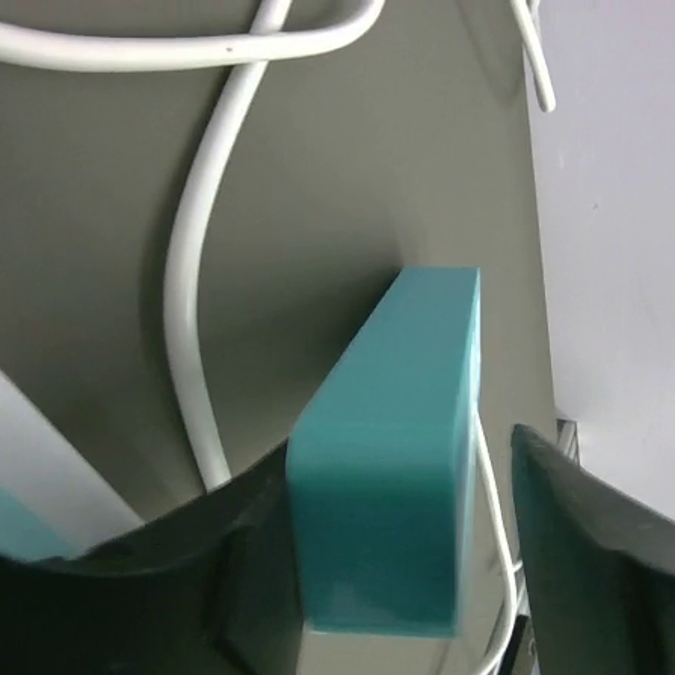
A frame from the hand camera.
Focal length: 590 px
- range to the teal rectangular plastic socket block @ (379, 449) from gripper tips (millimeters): 43
